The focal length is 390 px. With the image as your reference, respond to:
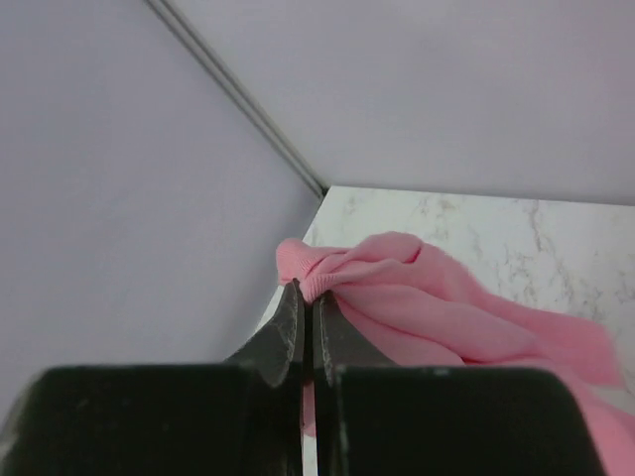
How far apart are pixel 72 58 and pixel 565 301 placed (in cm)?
83.1

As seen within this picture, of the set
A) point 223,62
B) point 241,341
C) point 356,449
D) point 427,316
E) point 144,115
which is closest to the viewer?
point 356,449

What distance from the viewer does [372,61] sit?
59.0 centimetres

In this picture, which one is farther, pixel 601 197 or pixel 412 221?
pixel 412 221

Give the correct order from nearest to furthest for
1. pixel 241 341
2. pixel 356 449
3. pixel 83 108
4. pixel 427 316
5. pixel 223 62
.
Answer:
pixel 356 449, pixel 427 316, pixel 83 108, pixel 223 62, pixel 241 341

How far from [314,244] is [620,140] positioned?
0.60 m

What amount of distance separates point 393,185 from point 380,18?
0.41 meters

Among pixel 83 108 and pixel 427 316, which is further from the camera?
pixel 83 108

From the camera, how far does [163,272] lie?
2.465 ft

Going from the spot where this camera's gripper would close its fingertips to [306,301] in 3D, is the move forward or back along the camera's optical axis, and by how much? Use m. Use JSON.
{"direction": "back", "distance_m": 0.025}

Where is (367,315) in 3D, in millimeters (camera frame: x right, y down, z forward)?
(21, 31, 158)

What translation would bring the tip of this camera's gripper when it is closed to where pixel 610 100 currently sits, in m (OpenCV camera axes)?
(0.369, -0.193, 0.328)

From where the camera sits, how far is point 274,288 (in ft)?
3.08

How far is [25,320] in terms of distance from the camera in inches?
23.27

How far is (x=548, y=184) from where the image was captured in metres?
0.65

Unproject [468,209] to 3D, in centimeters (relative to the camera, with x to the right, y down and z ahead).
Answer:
(29.4, -5.6, 74.4)

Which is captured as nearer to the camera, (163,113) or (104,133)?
(104,133)

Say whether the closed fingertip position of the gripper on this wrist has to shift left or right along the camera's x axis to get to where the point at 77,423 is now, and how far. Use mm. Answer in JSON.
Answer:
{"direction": "left", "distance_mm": 17}

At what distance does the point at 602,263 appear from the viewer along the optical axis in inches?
22.56

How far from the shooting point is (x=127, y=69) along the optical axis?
2.131ft

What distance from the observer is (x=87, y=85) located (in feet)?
2.00

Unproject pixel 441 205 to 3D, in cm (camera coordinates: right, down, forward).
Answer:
(25.4, -6.7, 78.4)

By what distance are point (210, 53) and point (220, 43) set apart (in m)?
0.04

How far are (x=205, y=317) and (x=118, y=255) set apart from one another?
9.36 inches

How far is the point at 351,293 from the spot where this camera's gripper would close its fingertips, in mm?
16

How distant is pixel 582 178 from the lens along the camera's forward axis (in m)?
0.60

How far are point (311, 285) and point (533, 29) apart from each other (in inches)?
18.69
